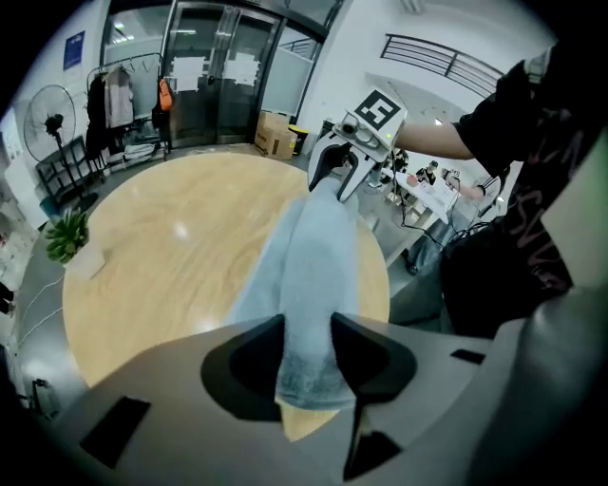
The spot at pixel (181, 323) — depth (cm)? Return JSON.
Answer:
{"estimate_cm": 11}
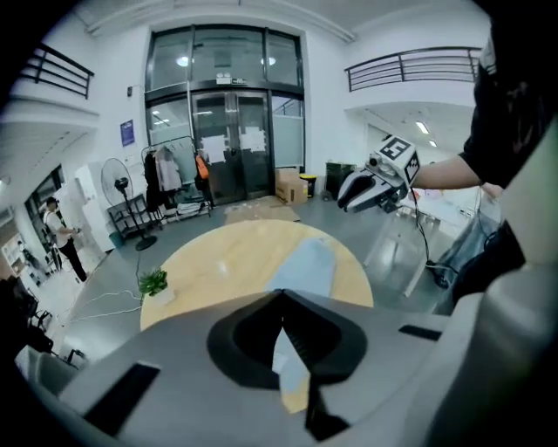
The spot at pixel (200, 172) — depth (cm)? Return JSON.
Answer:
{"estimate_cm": 207}
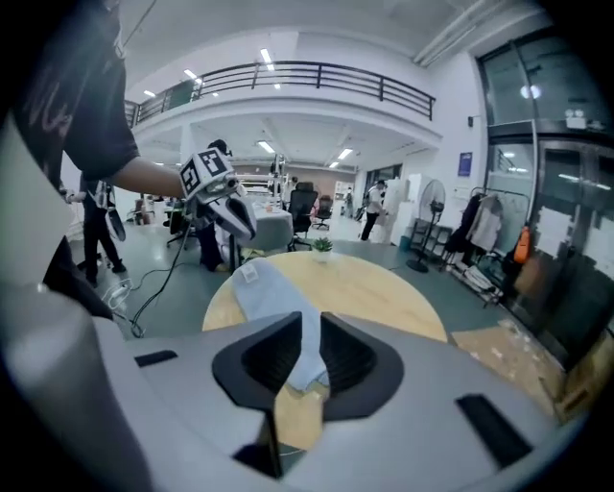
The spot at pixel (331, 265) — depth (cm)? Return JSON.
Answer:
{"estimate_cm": 53}
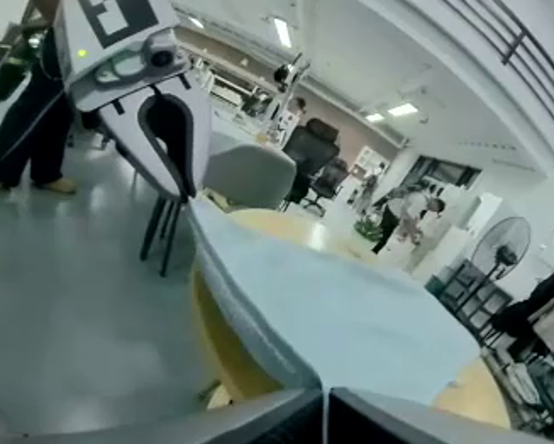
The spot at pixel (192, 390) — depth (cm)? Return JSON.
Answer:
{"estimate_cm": 84}
